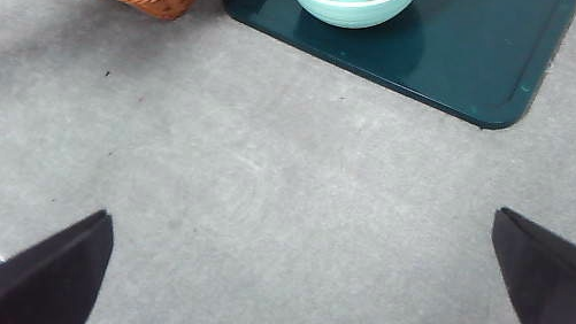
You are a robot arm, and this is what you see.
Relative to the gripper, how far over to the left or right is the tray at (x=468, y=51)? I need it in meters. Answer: 0.128 m right.
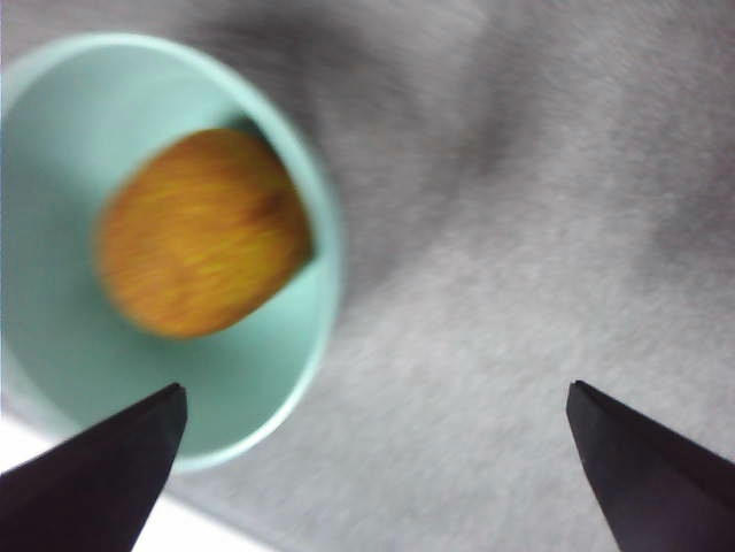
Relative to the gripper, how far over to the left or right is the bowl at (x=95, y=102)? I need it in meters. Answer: 0.085 m left.
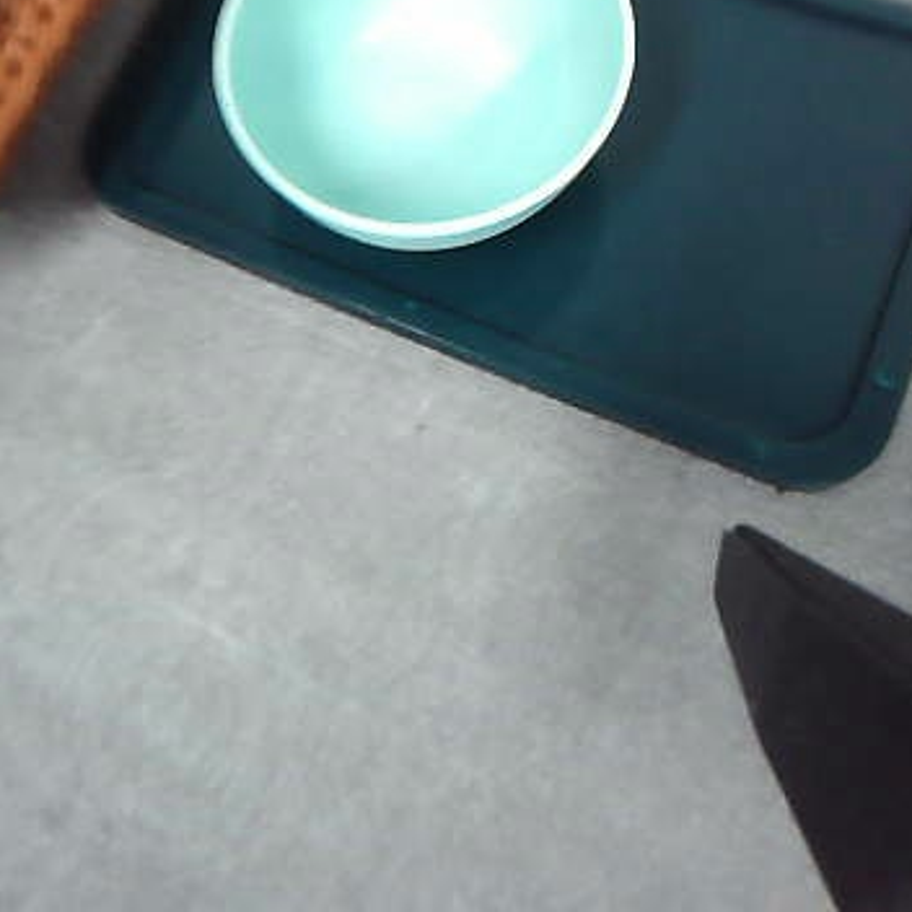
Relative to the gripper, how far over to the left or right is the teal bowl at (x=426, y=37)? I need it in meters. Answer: 0.045 m right.
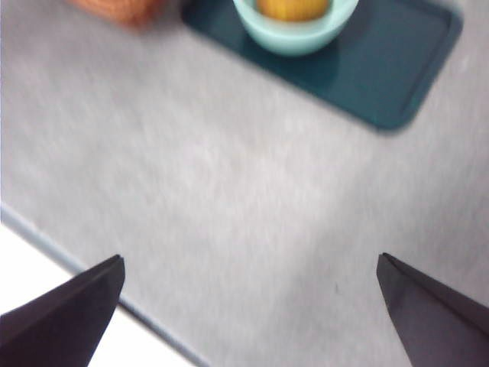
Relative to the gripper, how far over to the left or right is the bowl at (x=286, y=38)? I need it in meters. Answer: 0.032 m right.
